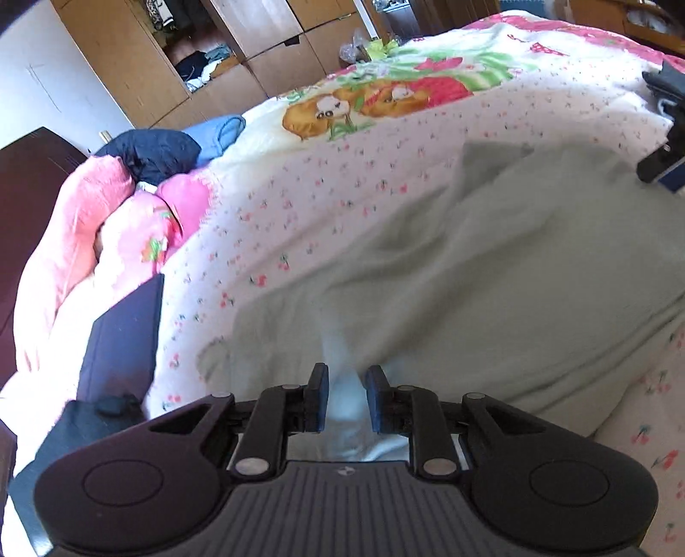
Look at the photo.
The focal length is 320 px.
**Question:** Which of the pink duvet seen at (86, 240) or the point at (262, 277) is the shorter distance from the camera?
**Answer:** point at (262, 277)

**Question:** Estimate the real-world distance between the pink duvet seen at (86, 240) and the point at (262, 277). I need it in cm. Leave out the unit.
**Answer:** 48.1

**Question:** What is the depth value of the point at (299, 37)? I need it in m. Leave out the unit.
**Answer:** 1.514

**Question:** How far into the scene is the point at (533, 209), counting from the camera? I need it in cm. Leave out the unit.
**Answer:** 18.5

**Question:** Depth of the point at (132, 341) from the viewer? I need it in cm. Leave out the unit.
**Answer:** 32.5

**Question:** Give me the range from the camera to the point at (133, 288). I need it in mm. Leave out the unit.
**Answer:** 424

